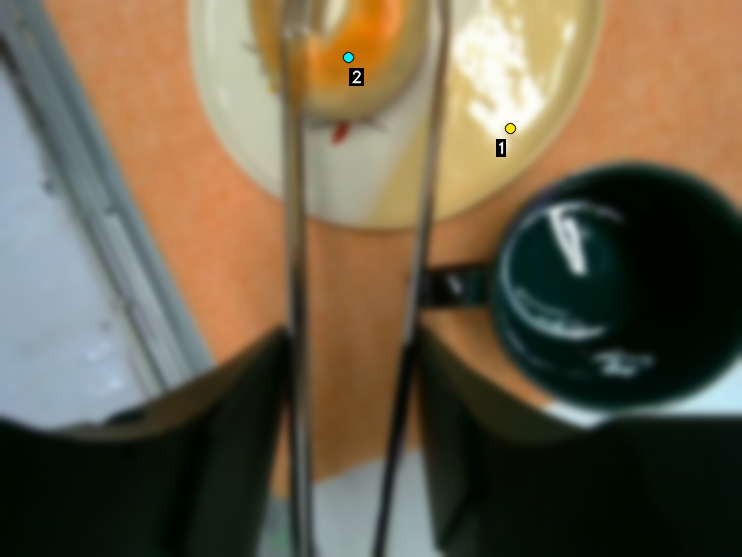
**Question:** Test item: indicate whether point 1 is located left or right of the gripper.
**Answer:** Right

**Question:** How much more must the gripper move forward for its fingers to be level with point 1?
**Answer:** About 122 millimetres

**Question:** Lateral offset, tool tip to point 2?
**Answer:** Left by 4 millimetres

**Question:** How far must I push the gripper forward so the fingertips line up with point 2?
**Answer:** About 113 millimetres

